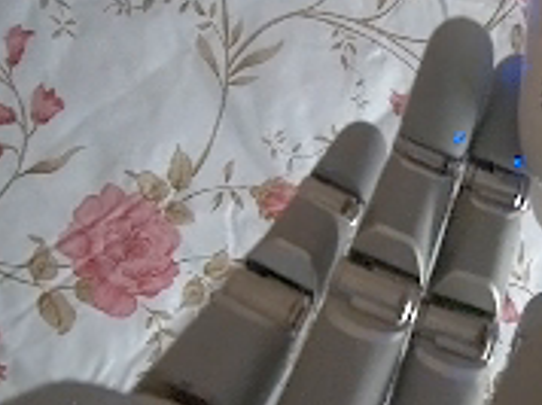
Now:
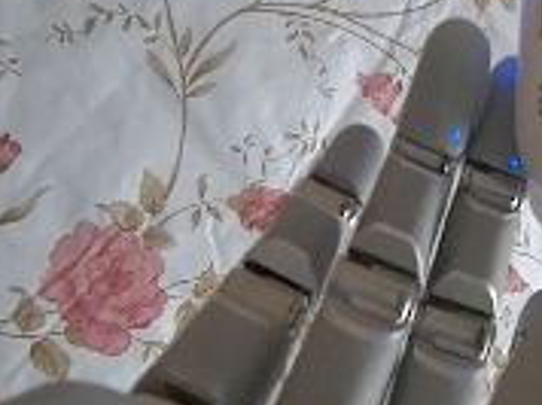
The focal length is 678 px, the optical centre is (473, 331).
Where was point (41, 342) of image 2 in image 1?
[50, 293]
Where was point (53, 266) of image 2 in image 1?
[75, 222]
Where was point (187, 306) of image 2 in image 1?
[196, 282]
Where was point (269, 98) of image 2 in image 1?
[305, 100]
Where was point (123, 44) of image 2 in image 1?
[177, 25]
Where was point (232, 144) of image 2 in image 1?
[264, 136]
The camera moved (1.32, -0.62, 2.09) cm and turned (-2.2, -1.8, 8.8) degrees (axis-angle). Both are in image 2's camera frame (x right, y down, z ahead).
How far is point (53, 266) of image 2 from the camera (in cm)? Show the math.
Match in image 1: (75, 222)
Lens distortion: small, but non-square pixels can throw off triangulation
Depth by eye ~ 46.9 cm
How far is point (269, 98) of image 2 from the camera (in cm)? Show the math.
Match in image 1: (305, 100)
Lens distortion: small, but non-square pixels can throw off triangulation
Depth by eye ~ 51.0 cm
